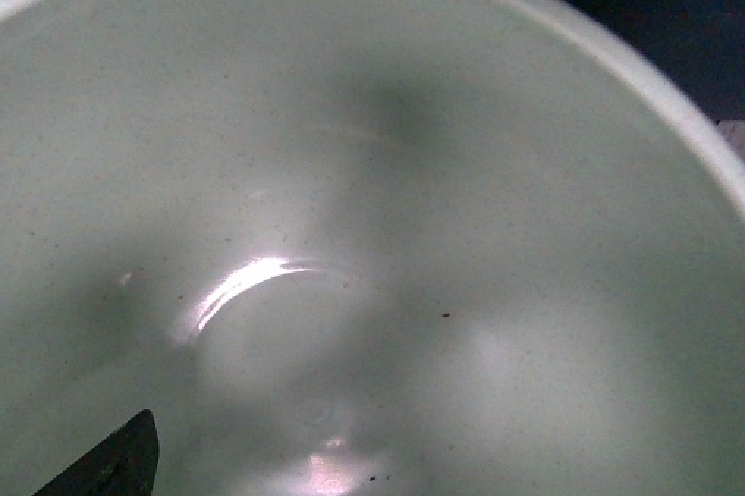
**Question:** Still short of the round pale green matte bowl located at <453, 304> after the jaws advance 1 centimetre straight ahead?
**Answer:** yes

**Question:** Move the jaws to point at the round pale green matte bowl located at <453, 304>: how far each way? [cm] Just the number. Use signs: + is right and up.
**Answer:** (+1.5, +1.0)

